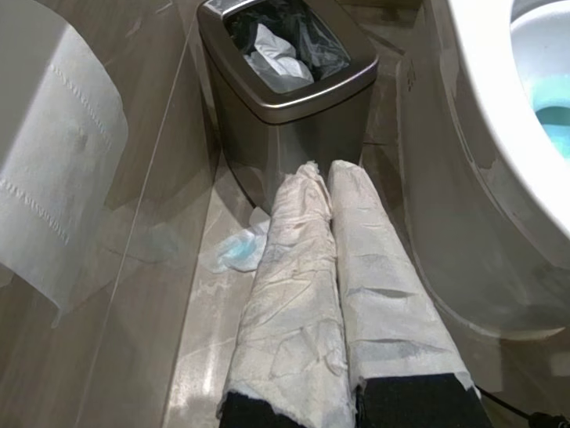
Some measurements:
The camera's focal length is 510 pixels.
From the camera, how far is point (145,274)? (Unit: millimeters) 607
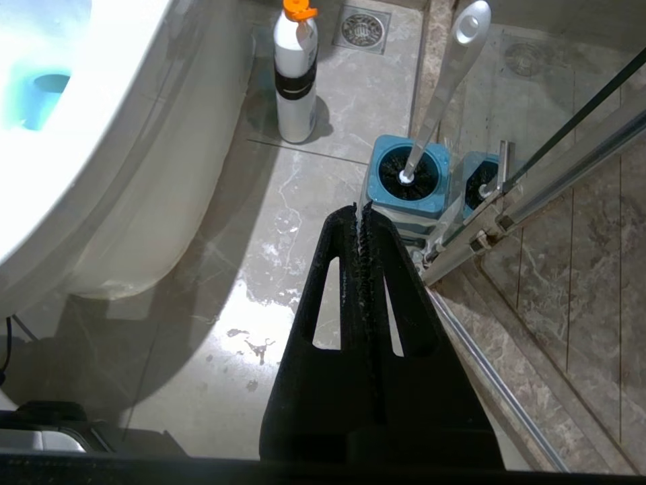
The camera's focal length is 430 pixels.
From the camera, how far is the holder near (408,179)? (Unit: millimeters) 562
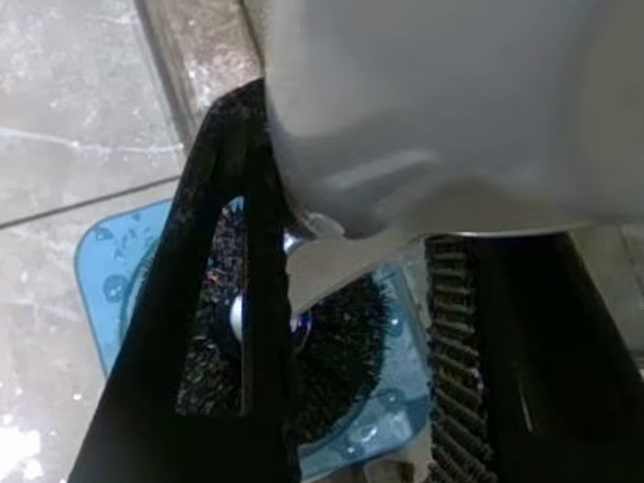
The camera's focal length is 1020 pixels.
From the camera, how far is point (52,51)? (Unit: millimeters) 513
